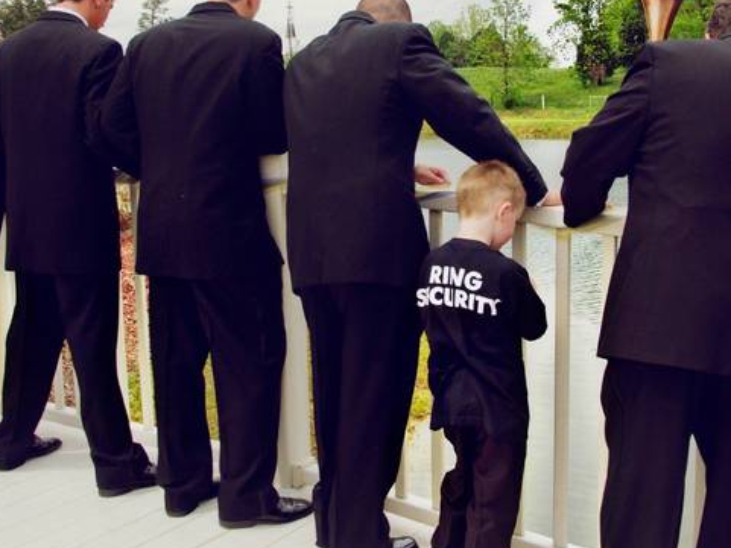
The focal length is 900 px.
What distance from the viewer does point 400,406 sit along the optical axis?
2.53 metres

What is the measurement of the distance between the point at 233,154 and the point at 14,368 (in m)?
1.32

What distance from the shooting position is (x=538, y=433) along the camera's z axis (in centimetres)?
1441

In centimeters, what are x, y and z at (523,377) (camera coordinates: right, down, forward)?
(40, 26, 228)

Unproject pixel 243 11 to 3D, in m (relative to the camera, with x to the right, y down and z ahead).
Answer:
(-0.37, -0.80, 2.73)

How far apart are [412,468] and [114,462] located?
1069cm

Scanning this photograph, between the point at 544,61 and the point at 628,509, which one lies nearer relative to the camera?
the point at 628,509

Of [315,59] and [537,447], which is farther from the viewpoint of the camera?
[537,447]

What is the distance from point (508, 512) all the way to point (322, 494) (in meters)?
0.62

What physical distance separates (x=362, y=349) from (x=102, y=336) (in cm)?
112

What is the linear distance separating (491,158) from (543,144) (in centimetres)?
3464

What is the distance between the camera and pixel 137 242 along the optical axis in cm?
281

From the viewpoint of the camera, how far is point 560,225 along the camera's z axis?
2.27 meters

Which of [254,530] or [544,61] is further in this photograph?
[544,61]

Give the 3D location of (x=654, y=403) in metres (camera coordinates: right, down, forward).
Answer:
(0.63, 0.28, 1.95)

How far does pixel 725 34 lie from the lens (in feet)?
6.33

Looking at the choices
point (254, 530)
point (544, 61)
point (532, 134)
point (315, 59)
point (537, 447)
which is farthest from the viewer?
point (544, 61)

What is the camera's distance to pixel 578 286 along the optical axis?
19.3m

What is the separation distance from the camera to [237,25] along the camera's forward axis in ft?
8.65

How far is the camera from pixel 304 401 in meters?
3.06

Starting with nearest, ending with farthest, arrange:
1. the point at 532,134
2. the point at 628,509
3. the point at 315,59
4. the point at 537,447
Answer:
the point at 628,509, the point at 315,59, the point at 537,447, the point at 532,134

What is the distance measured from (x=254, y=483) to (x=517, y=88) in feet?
154

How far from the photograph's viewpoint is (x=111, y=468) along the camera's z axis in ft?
10.4
